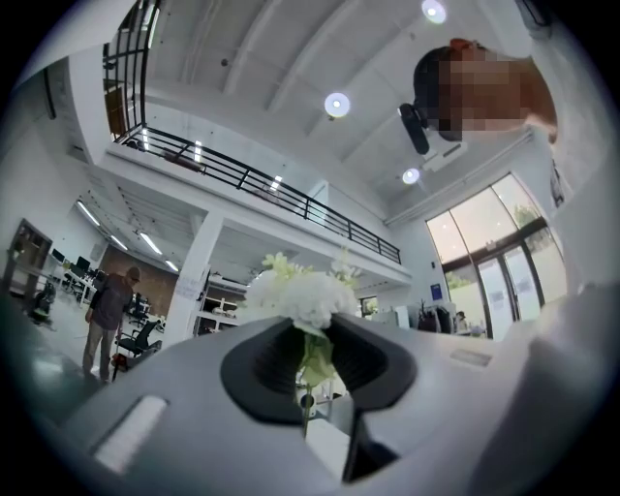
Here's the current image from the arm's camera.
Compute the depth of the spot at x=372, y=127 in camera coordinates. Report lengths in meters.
3.45 m
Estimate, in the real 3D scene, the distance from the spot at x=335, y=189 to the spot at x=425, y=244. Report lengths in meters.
3.54 m
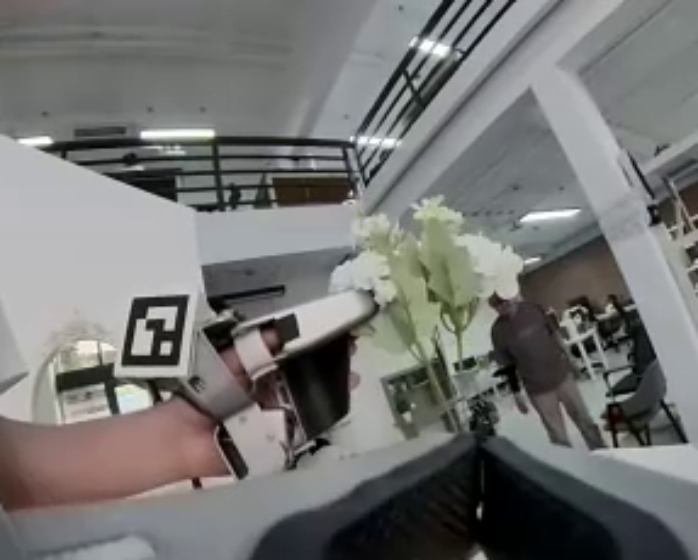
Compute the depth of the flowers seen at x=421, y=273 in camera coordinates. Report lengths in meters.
0.27 m
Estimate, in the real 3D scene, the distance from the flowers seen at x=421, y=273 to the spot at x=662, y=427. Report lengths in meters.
3.20 m
